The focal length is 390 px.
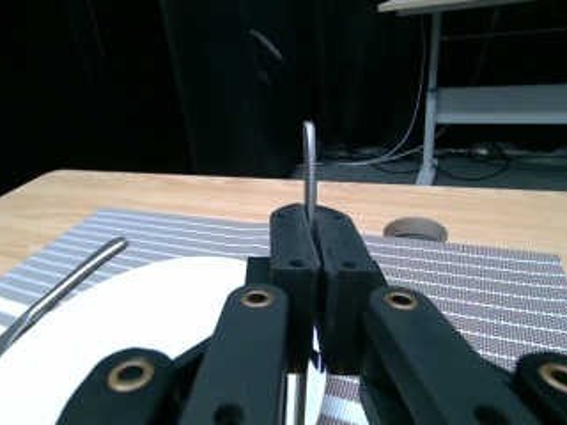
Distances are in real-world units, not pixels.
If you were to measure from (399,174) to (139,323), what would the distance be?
5.324 ft

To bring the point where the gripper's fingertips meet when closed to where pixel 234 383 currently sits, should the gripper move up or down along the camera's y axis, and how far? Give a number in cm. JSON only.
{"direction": "down", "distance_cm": 1.6}

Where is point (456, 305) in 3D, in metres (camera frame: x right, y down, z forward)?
(0.109, 0.059, 0.246)

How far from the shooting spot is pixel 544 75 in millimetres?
1511

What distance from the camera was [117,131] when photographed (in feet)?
4.609

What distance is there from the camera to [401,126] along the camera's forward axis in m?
1.863

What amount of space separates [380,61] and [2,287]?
175.9 cm

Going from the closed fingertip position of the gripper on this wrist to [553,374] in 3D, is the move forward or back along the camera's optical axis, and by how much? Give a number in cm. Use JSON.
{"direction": "back", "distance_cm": 5.7}

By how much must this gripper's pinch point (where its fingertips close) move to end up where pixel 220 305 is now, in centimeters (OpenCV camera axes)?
(-5.0, 5.8, 15.5)

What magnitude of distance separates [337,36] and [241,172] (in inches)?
31.92

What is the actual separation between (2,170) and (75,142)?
0.862ft

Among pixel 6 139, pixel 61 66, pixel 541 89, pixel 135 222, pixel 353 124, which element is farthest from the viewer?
pixel 353 124

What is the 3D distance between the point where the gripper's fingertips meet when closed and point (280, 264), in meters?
0.035

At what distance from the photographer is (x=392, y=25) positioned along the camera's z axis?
1669 mm

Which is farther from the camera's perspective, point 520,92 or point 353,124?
point 353,124

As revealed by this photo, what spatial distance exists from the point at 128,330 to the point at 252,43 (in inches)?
50.78

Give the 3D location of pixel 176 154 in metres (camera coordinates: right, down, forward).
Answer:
(-0.416, -0.223, 1.480)

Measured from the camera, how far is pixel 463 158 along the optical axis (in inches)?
70.76

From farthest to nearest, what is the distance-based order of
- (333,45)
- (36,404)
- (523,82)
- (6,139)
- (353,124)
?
1. (353,124)
2. (333,45)
3. (523,82)
4. (6,139)
5. (36,404)

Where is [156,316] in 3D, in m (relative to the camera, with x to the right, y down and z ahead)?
(-0.089, 0.073, 0.268)

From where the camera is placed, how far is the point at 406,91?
1770 mm

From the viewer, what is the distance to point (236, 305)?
6.7cm

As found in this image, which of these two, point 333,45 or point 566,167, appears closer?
point 566,167

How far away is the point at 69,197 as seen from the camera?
49.0 cm

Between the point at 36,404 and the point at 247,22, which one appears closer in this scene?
the point at 36,404

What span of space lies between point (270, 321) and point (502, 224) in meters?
0.307

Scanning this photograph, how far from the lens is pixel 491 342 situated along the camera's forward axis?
219mm
